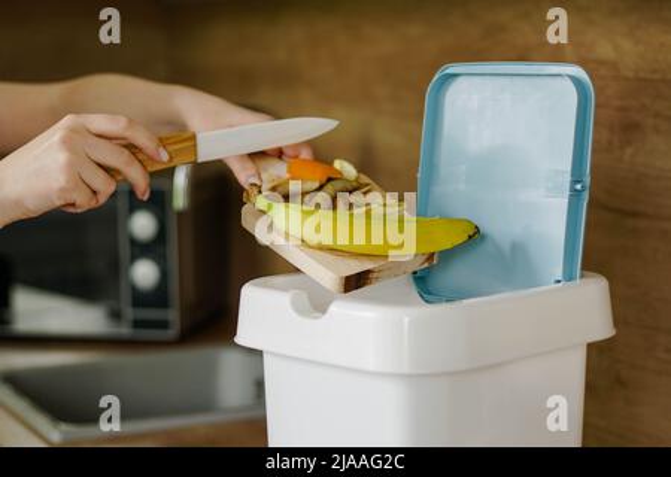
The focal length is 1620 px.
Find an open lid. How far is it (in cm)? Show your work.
Position in the image: (507, 173)
Edges: (495, 292), (519, 63)
Span in the image = sqrt((519 - 495)**2 + (292 - 63)**2) = 230 px
True span ~ 18.7 cm
Depth = focal length * true span / span in the image = 1620 * 18.7 / 230 = 131.7 cm
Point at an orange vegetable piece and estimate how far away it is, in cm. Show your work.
Position in the image: (312, 170)
Edges: (287, 167), (342, 173)
Span in the image = sqrt((342 - 287)**2 + (173 - 167)**2) = 55 px
True span ~ 4.7 cm
Depth = focal length * true span / span in the image = 1620 * 4.7 / 55 = 138.4 cm
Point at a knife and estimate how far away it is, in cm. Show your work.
Position in the image: (233, 142)
Edges: (108, 169), (337, 121)
Span in the image = sqrt((337 - 108)**2 + (169 - 121)**2) = 234 px
True span ~ 19.8 cm
Depth = focal length * true span / span in the image = 1620 * 19.8 / 234 = 137.1 cm
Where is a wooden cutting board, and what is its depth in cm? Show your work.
Position in the image: (336, 261)
Edges: (242, 224), (431, 264)
Span in the image = sqrt((431 - 242)**2 + (264 - 224)**2) = 193 px
True span ~ 14.5 cm
Depth = focal length * true span / span in the image = 1620 * 14.5 / 193 = 121.7 cm
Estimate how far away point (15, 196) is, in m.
1.364
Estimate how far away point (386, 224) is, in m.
1.225
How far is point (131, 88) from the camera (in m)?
1.609
